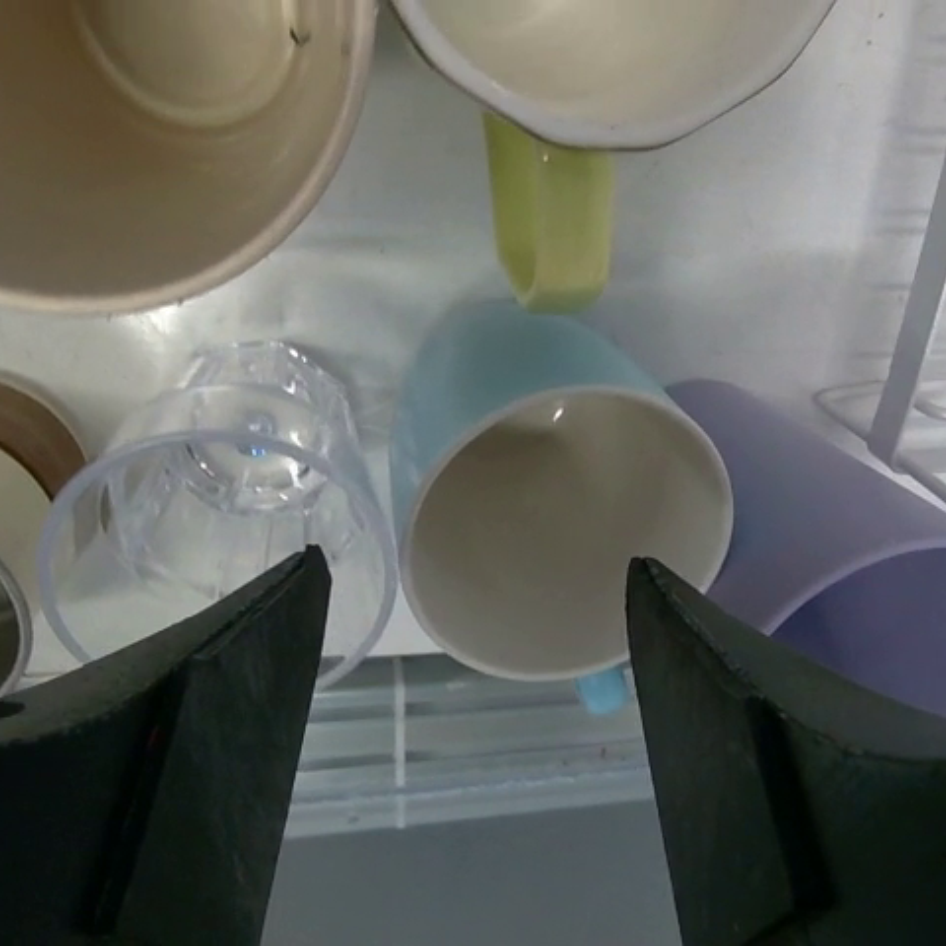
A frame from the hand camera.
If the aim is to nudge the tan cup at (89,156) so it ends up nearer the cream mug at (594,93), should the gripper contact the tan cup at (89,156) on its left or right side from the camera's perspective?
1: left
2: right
1
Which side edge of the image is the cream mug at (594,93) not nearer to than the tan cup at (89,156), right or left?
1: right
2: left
2
